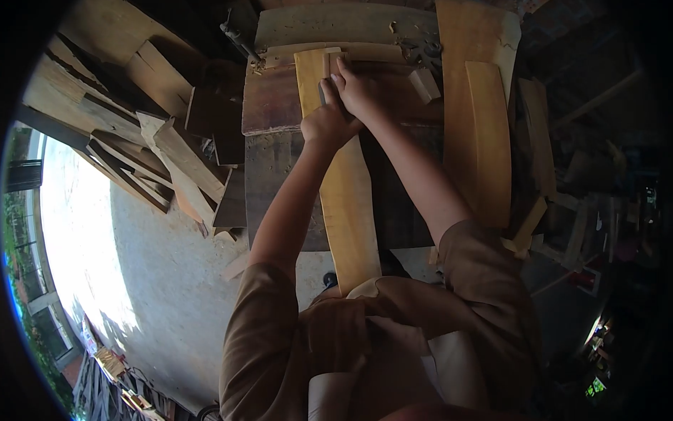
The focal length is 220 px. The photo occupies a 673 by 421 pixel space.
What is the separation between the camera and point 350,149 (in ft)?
1.417

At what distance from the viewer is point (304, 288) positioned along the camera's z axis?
1.281 metres

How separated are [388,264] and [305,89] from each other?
475 mm

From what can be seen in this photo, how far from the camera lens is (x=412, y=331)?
176mm

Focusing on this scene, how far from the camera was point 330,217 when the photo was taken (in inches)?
18.22

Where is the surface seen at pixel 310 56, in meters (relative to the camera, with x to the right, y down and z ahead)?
(-0.058, -0.348, 0.405)

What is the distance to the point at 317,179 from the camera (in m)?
0.335

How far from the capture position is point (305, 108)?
0.424 meters

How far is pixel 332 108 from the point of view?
0.354 metres

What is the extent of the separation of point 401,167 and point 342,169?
0.145 m

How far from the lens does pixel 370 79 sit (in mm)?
335

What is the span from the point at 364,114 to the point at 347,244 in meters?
0.270

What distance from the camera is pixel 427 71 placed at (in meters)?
0.388

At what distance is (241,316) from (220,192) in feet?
2.498

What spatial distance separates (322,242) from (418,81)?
0.425 meters

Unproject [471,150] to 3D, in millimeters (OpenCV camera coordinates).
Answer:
(278, -124, 380)

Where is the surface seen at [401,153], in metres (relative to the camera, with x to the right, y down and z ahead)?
(0.098, -0.087, 0.317)
